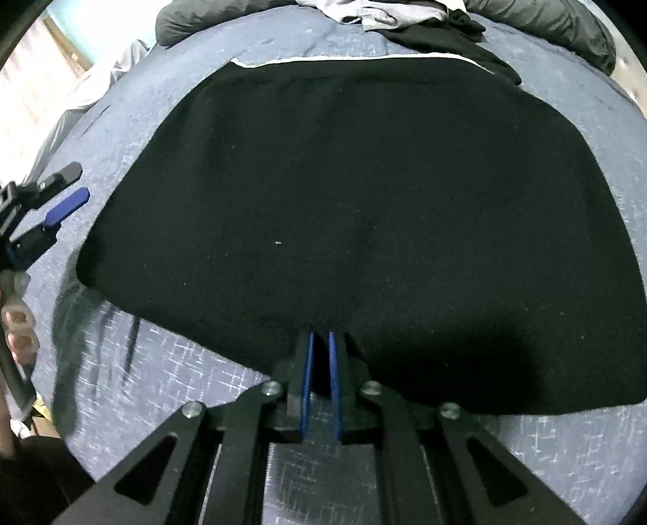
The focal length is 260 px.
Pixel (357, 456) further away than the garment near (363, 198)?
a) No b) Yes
a
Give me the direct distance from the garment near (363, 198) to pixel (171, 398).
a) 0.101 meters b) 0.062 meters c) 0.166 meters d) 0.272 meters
c
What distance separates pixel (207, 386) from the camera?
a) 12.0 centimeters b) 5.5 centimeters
a
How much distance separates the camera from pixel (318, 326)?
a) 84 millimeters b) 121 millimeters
b
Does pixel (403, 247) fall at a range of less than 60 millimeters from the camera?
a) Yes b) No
b
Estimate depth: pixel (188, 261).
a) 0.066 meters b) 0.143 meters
b
